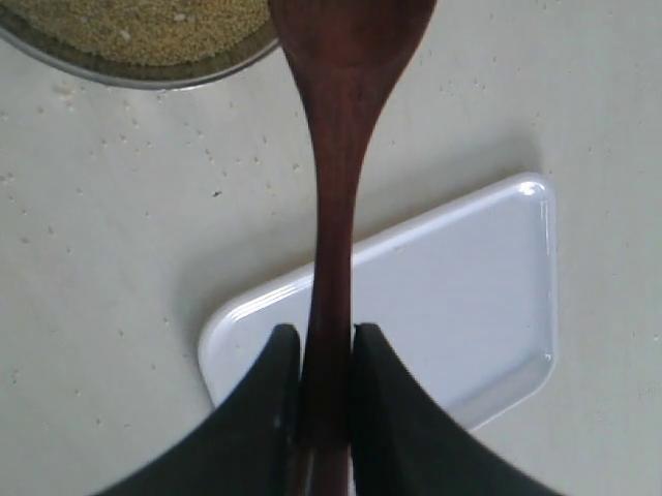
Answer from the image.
Prompt: If I'm looking through this camera, how far away is the wooden spoon located at <337, 186>? Roughly is fine.
Response: 10 cm.

Prompt: How far away from the viewer does the tray located at <444, 299> sit? Roughly is fine.
Response: 36 cm.

Prompt: So how far away from us is pixel <484, 144> in this picture? Roughly is fine.
Response: 33 cm.

Prompt: What distance separates pixel <568, 451> from the camera? Roughly is fine.
Response: 50 cm.

Prompt: Verify: pixel <280, 396> has smaller depth from the camera than pixel <557, 282>. (yes/no)
Response: Yes.

Prompt: Next, the distance between the tray located at <444, 299> and the wooden spoon located at <337, 186>. Roughly is fine.
Response: 27 cm.

